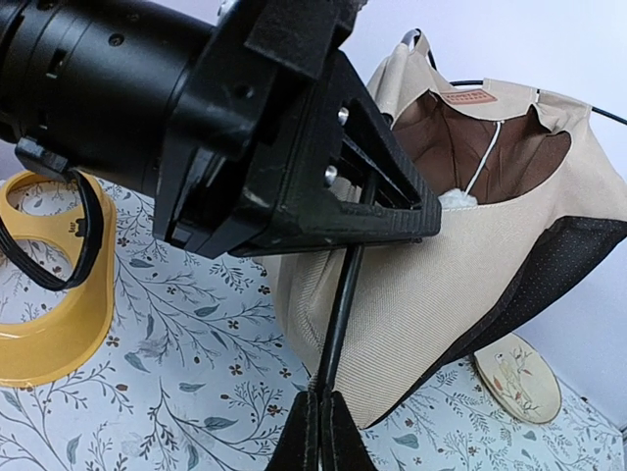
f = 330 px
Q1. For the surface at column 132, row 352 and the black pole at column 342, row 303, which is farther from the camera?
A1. The surface at column 132, row 352.

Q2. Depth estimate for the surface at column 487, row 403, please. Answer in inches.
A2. 15.5 inches.

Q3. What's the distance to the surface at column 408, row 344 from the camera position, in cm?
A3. 11.9 centimeters.

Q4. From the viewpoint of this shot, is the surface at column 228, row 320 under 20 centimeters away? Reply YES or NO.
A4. NO.

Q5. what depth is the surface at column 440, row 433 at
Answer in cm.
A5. 33.2 centimeters.

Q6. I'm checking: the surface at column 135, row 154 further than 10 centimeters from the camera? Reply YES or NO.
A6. NO.

